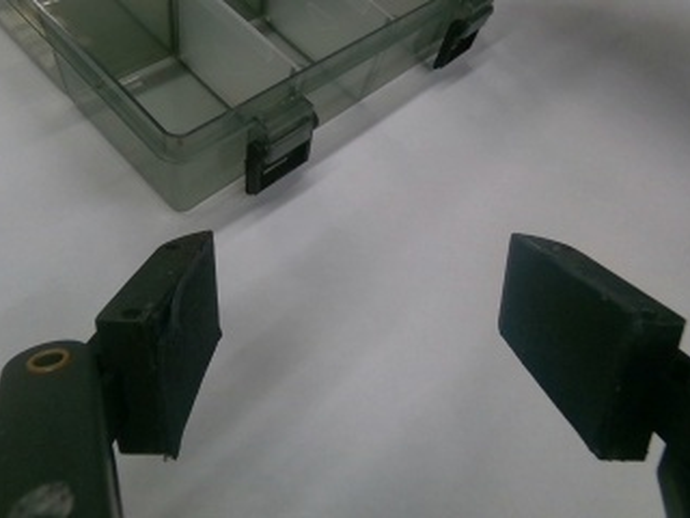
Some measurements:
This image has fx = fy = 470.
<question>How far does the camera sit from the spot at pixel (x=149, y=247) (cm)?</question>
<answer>14.8cm.</answer>
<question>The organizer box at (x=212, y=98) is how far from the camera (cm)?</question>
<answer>18.2cm.</answer>
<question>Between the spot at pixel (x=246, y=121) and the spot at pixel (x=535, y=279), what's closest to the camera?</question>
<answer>The spot at pixel (x=535, y=279).</answer>
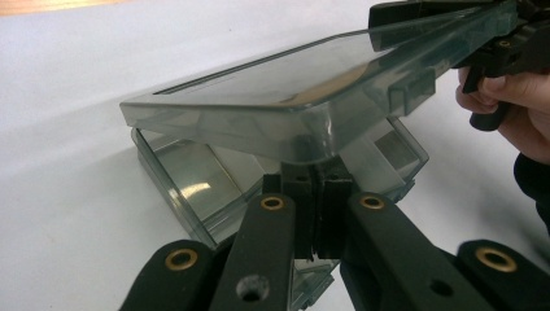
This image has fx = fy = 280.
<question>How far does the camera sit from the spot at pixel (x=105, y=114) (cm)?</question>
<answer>18.7cm.</answer>
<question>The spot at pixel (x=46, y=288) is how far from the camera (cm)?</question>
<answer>13.9cm.</answer>
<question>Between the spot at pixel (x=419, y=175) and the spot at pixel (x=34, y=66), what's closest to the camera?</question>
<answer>The spot at pixel (x=34, y=66).</answer>
